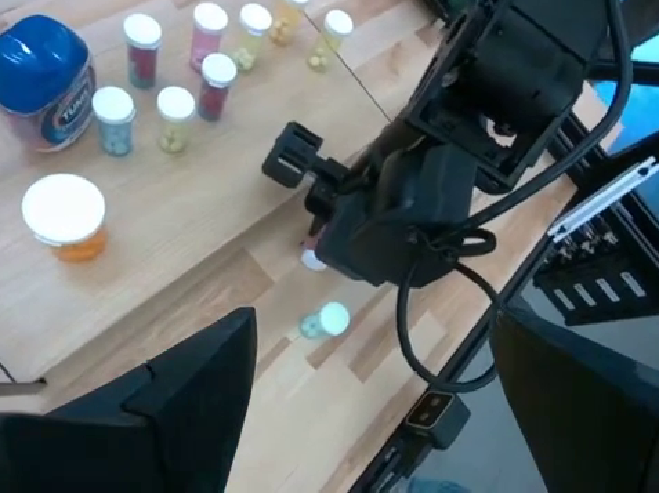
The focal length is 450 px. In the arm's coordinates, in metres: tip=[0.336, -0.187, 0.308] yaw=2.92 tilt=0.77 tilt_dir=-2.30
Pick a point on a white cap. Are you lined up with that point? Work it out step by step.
White cap: at (62, 202)
Going straight down, the gripper lands at: (198, 369)
Error right in the image ≈ -0.102 m
Error up in the image ≈ 0.096 m
Image right, in the arm's axes = (cos(yaw), sin(yaw)) = (cos(2.92), sin(2.92)) = (-0.976, 0.220)
Image up, in the arm's axes = (-sin(yaw), cos(yaw)) = (-0.220, -0.976)
Move = error right × image right + error up × image up = -0.102 × (-0.976, 0.220) + 0.096 × (-0.220, -0.976) = (0.078, -0.116) m
Target = tip + move = (0.336, -0.187) + (0.078, -0.116) = (0.414, -0.303) m
Length of the move = √(0.078² + (-0.116)²) = 0.140 m
Lined up (within 0.02 m)? 0.140 ≥ 0.02, so no
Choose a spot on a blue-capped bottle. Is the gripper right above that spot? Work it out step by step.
Blue-capped bottle: at (42, 66)
Going straight down, the gripper lands at: (198, 369)
Error right in the image ≈ -0.123 m
Error up in the image ≈ 0.173 m
Image right, in the arm's axes = (cos(yaw), sin(yaw)) = (cos(2.92), sin(2.92)) = (-0.976, 0.220)
Image up, in the arm's axes = (-sin(yaw), cos(yaw)) = (-0.220, -0.976)
Move = error right × image right + error up × image up = -0.123 × (-0.976, 0.220) + 0.173 × (-0.220, -0.976) = (0.082, -0.196) m
Target = tip + move = (0.336, -0.187) + (0.082, -0.196) = (0.418, -0.383) m
Length of the move = √(0.082² + (-0.196)²) = 0.212 m
Lined up (within 0.02 m)? 0.212 ≥ 0.02, so no
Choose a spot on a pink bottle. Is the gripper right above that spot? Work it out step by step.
Pink bottle: at (201, 44)
Going straight down, the gripper lands at: (198, 369)
Error right in the image ≈ -0.028 m
Error up in the image ≈ 0.267 m
Image right, in the arm's axes = (cos(yaw), sin(yaw)) = (cos(2.92), sin(2.92)) = (-0.976, 0.220)
Image up, in the arm's axes = (-sin(yaw), cos(yaw)) = (-0.220, -0.976)
Move = error right × image right + error up × image up = -0.028 × (-0.976, 0.220) + 0.267 × (-0.220, -0.976) = (-0.031, -0.267) m
Target = tip + move = (0.336, -0.187) + (-0.031, -0.267) = (0.305, -0.454) m
Length of the move = √((-0.031)² + (-0.267)²) = 0.269 m
Lined up (within 0.02 m)? 0.269 ≥ 0.02, so no
